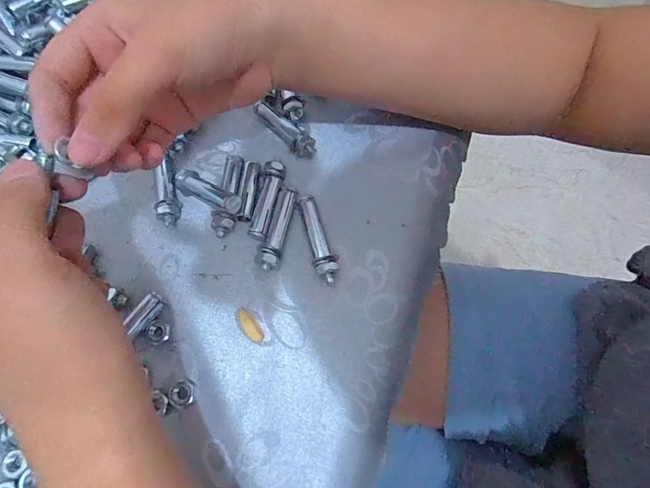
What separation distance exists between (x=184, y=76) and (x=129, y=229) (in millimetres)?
124

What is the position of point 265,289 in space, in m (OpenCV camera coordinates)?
(-0.036, 0.026, 0.227)

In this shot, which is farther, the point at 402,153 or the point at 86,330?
the point at 402,153

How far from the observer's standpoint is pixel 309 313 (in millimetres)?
225

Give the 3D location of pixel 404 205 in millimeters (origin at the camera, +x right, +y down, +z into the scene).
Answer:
(49, -25, 251)

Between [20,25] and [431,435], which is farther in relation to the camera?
[431,435]

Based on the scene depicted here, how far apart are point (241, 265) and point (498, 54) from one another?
0.195 m

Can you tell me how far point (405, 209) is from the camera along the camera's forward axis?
0.820 feet

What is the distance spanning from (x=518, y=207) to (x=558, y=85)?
3.101 feet

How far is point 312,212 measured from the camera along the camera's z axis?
0.777 ft

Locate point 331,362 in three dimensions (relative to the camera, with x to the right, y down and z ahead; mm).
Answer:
(2, 64, 217)

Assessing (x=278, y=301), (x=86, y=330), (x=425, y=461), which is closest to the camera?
(x=86, y=330)

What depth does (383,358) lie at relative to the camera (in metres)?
0.221

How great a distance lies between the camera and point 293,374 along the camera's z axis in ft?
0.704

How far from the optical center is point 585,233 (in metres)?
1.078

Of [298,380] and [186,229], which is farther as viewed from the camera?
[186,229]

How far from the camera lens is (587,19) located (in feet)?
0.806

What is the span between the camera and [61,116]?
0.150m

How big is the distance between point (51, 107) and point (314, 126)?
0.161 meters

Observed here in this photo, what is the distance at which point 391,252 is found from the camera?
0.240 m

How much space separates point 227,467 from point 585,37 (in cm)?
31.3

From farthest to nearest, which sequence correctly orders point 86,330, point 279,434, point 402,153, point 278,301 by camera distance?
point 402,153 > point 278,301 > point 279,434 > point 86,330

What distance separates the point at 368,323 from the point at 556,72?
184 millimetres
